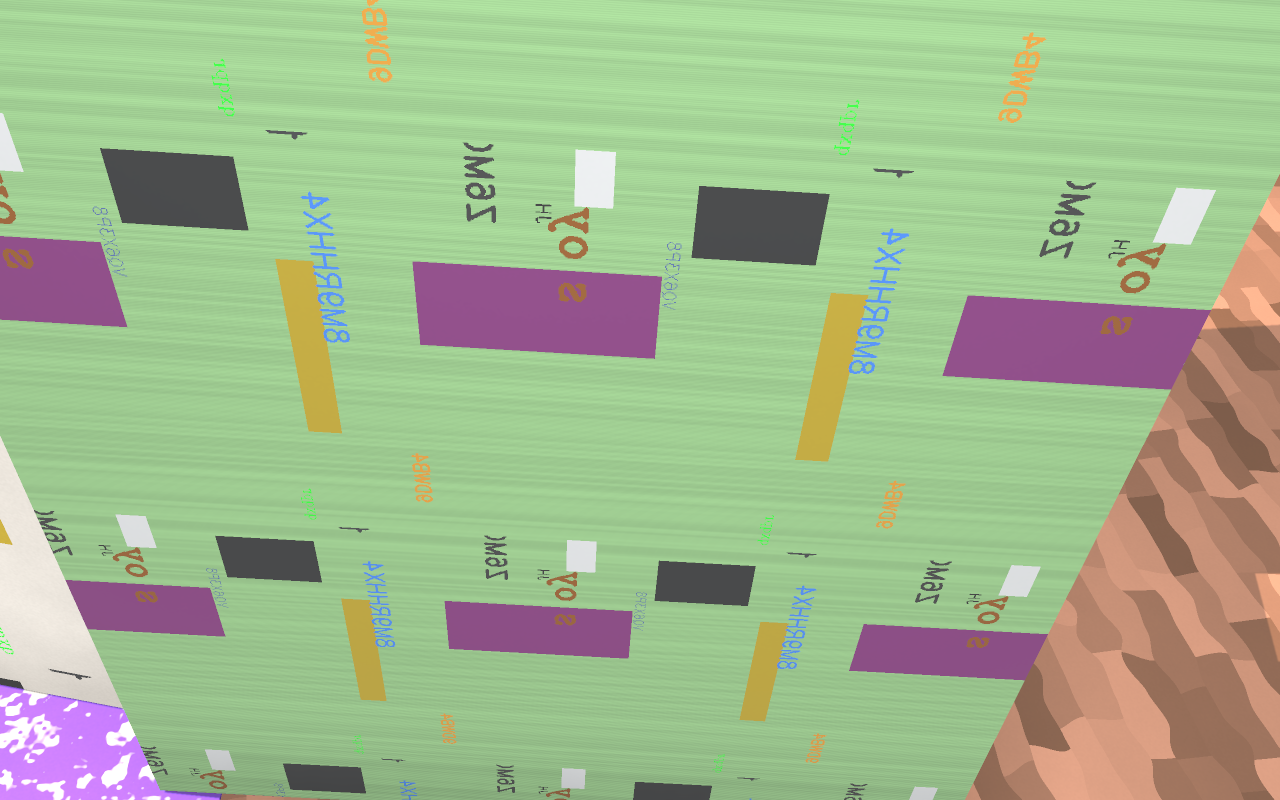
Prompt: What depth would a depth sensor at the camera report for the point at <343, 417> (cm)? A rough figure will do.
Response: approx. 20cm

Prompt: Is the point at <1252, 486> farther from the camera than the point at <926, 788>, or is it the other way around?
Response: the point at <1252, 486>

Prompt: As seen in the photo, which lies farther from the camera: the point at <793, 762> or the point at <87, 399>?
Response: the point at <793, 762>

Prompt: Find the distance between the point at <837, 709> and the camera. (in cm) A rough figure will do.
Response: approx. 26cm

